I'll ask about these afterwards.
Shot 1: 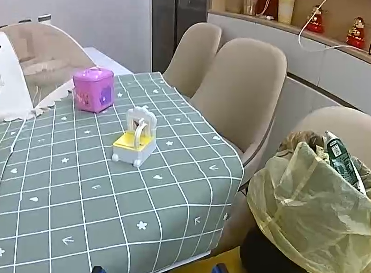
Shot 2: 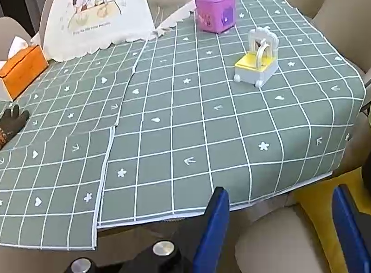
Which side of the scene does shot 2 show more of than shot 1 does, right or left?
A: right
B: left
B
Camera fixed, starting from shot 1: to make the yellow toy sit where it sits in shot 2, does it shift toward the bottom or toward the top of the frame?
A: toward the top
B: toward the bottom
A
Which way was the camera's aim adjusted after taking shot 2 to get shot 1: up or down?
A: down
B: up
B
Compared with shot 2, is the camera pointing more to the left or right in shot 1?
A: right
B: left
A
